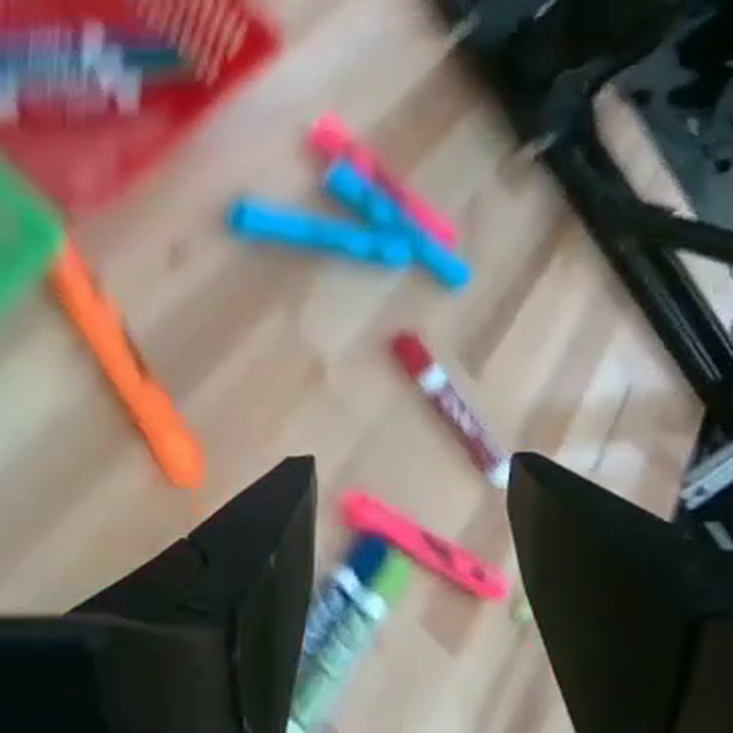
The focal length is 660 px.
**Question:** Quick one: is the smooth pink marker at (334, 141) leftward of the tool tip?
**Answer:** yes

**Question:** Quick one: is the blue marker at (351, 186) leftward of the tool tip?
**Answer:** yes

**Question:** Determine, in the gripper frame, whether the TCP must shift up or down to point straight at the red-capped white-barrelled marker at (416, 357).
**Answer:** down

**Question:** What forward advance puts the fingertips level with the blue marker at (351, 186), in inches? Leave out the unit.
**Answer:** 12.5

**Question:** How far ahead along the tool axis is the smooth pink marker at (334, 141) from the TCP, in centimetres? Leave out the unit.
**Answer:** 33.1

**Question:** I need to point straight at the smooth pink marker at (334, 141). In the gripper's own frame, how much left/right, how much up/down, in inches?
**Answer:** left 1.0 / up 2.0

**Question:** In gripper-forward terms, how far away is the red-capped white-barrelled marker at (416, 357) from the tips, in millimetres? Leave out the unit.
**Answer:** 287

